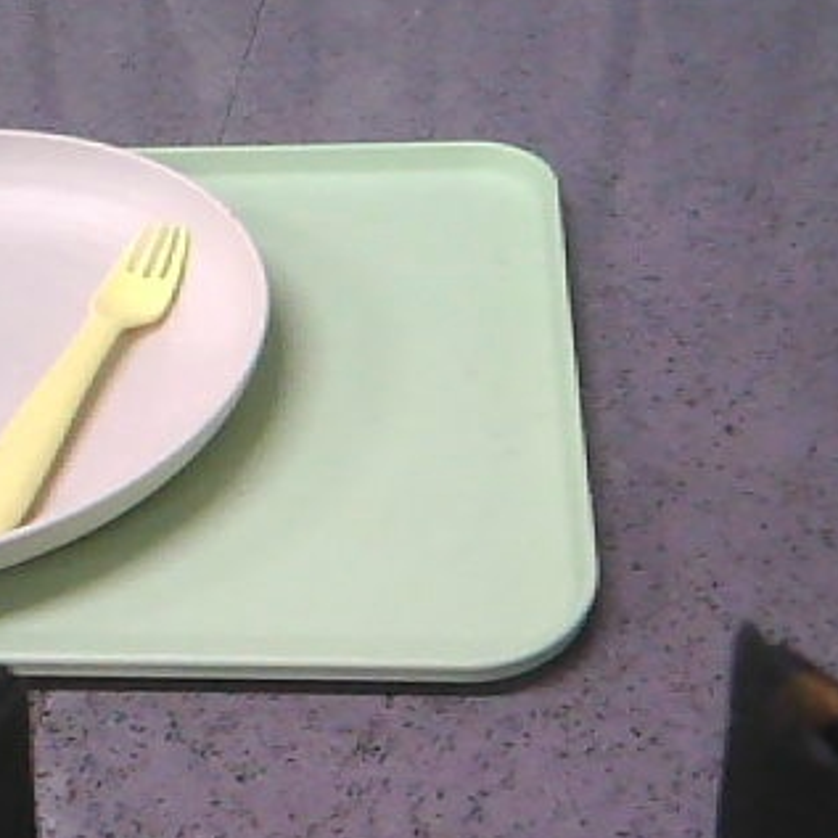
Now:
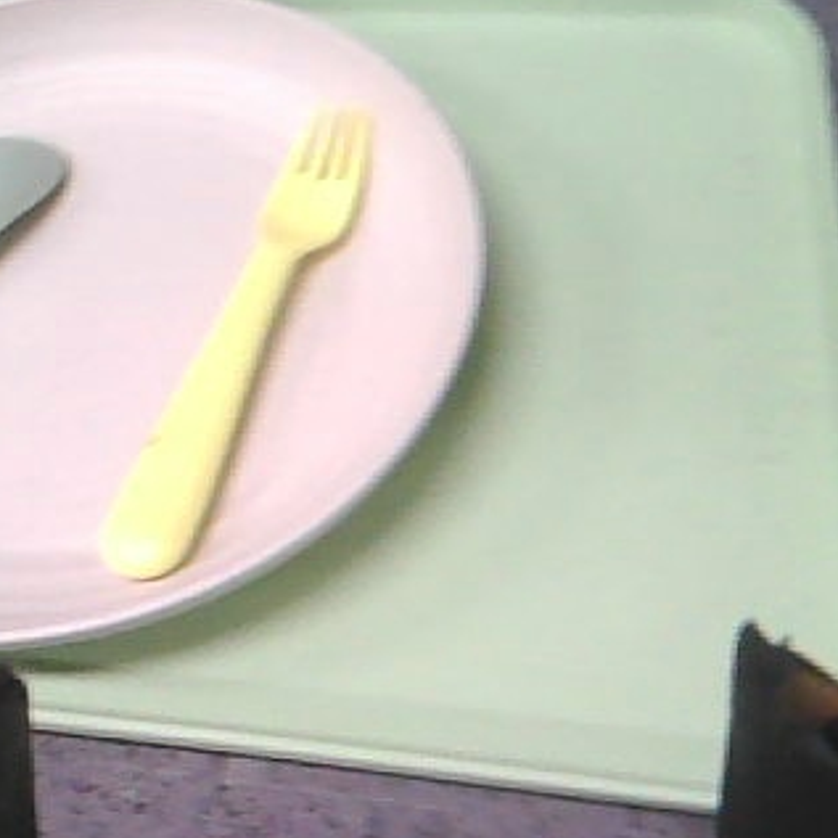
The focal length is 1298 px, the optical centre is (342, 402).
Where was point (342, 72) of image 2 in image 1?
[172, 200]
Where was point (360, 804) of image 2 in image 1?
[162, 713]
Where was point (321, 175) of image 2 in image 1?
[145, 274]
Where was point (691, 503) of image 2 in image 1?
[442, 485]
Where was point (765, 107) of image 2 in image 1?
[514, 225]
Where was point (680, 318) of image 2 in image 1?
[441, 364]
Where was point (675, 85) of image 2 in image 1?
[445, 214]
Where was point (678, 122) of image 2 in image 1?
[446, 238]
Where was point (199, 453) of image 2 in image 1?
[36, 464]
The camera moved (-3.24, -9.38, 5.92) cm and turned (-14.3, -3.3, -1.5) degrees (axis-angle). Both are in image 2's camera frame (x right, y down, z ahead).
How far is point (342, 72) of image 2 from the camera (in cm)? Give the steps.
Same point in image 1: (172, 200)
Lens distortion: small
Without the rotation = (172, 200) rotated by (14.3, 3.3, 1.5) degrees = (248, -154)
Disparity in y = -154 − 72 = -226 px
Pixels from centre = -154 − 402 = -556 px
Depth = (focal length × move down − pixels from centre × move ahead) ÷ disparity = (1298 × (-9.38) − (-556) × 5.92) ÷ (-226) = (-12175.24 − (-3291.52)) ÷ (-226) = -8883.72 ÷ (-226) = 39.3 cm
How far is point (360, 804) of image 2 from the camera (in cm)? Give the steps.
Same point in image 1: (162, 713)
Lens distortion: small
Without the rotation = (162, 713) rotated by (14.3, 3.3, 1.5) degrees = (238, 379)
Disparity in y = 379 − 804 = -425 px
Pixels from centre = 379 − 402 = -23 px
Depth = (focal length × move down − pixels from centre × move ahead) ÷ disparity = (1298 × (-9.38) − (-23) × 5.92) ÷ (-425) = (-12175.24 − (-136.16)) ÷ (-425) = -12039.08 ÷ (-425) = 28.3 cm
